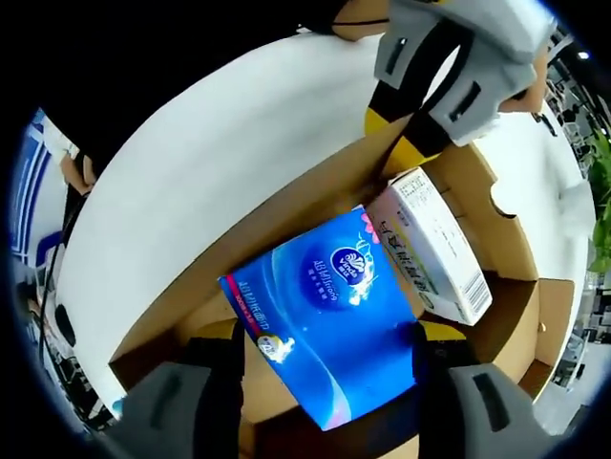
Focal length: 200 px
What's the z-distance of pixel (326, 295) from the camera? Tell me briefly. The range from the camera to pixel (326, 295) is 102 millimetres.
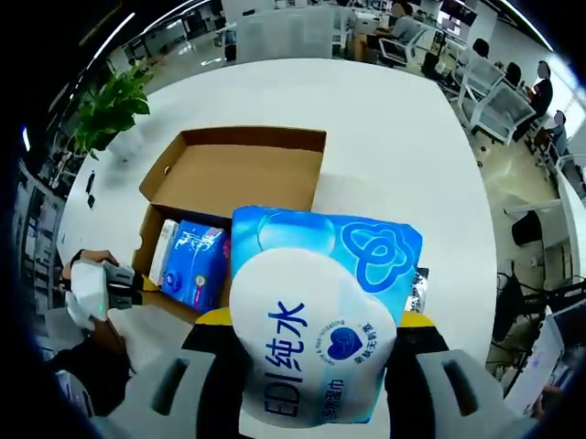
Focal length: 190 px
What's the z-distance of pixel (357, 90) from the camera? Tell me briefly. The range from the camera to pixel (357, 90) is 474 millimetres.
